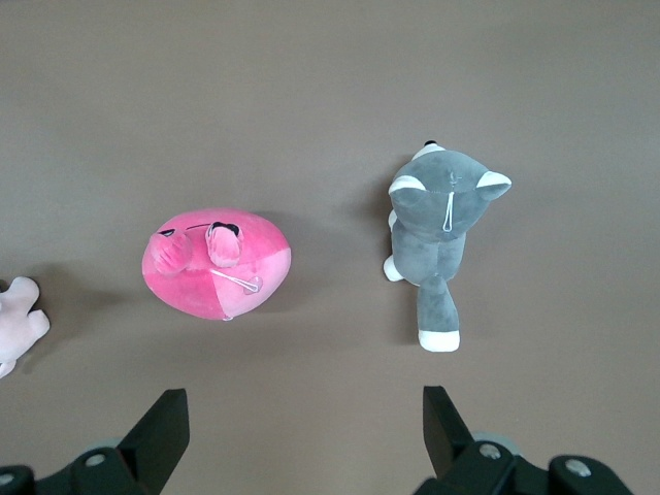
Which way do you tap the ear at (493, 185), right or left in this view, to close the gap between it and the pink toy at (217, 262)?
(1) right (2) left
(2) left
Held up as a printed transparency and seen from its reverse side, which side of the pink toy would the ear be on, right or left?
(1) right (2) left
(2) left
